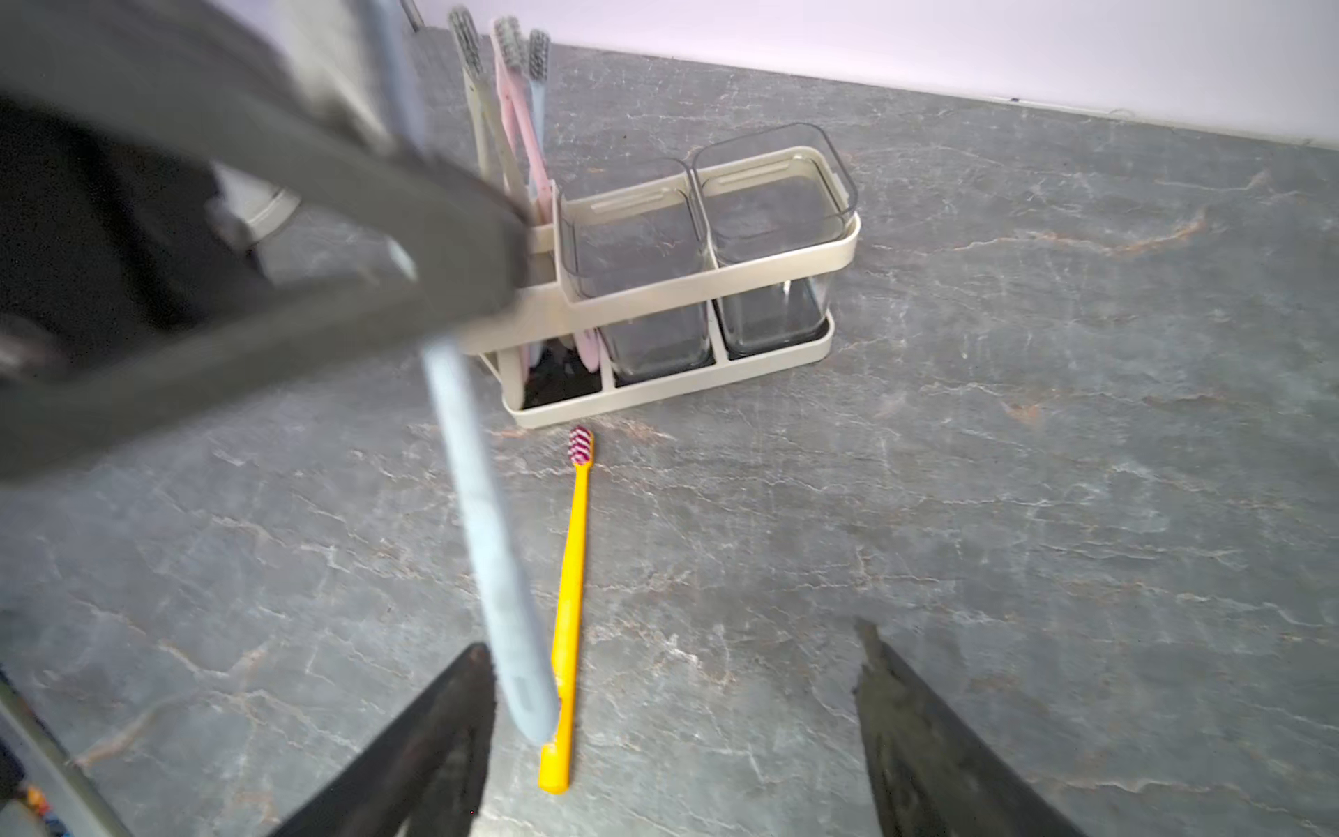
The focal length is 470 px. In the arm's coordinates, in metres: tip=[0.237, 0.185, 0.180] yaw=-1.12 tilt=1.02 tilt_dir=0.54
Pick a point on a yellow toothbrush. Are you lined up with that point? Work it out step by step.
Yellow toothbrush: pixel (573, 580)
Going straight down, the gripper lands at: (720, 702)
Error right in the image ≈ -0.080 m
Error up in the image ≈ 0.055 m
Image right, in the arm's axes = (cos(yaw), sin(yaw)) = (cos(-1.12), sin(-1.12)) = (0.436, -0.900)
Image up, in the arm's axes = (-sin(yaw), cos(yaw)) = (0.900, 0.436)
Move = error right · image right + error up · image up = -0.080 · (0.436, -0.900) + 0.055 · (0.900, 0.436) = (0.015, 0.096) m
Goal = tip + move = (0.237, 0.185) + (0.015, 0.096) = (0.252, 0.281) m
Distance to move = √(0.015² + 0.096²) = 0.097 m
Lined up (within 0.02 m)? 0.097 ≥ 0.02, so no
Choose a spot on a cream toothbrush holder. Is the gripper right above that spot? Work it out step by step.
Cream toothbrush holder: pixel (695, 289)
Going straight down, the gripper lands at: (720, 702)
Error right in the image ≈ 0.000 m
Error up in the image ≈ 0.174 m
Image right, in the arm's axes = (cos(yaw), sin(yaw)) = (cos(-1.12), sin(-1.12)) = (0.436, -0.900)
Image up, in the arm's axes = (-sin(yaw), cos(yaw)) = (0.900, 0.436)
Move = error right · image right + error up · image up = 0.000 · (0.436, -0.900) + 0.174 · (0.900, 0.436) = (0.157, 0.076) m
Goal = tip + move = (0.237, 0.185) + (0.157, 0.076) = (0.394, 0.261) m
Distance to move = √(0.157² + 0.076²) = 0.174 m
Lined up (within 0.02 m)? 0.174 ≥ 0.02, so no
